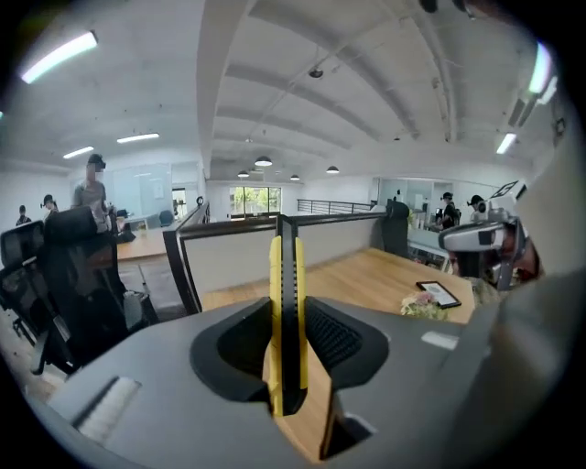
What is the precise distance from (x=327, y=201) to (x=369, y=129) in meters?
3.985

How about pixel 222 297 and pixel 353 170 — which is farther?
pixel 353 170

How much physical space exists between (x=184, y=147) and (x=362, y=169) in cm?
727.2

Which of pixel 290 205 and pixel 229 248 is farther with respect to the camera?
pixel 290 205

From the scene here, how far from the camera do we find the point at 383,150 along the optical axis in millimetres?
4805

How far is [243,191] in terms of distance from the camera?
6524mm

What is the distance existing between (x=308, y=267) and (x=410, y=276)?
590 mm

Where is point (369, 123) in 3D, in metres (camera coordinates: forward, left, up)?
(3.620, -2.676, 3.751)

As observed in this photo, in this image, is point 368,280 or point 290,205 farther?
point 290,205

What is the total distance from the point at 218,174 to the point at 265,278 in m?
7.392

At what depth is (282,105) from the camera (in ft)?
10.182

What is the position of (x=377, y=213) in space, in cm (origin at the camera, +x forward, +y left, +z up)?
(111.4, -77.3, 16.6)

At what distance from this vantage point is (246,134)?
4.498m

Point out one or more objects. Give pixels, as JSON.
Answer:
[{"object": "utility knife", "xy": [286, 311]}]

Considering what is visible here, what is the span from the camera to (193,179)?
5410 millimetres

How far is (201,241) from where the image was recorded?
46.1cm

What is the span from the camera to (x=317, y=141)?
5323 millimetres

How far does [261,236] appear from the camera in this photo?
23.11 inches
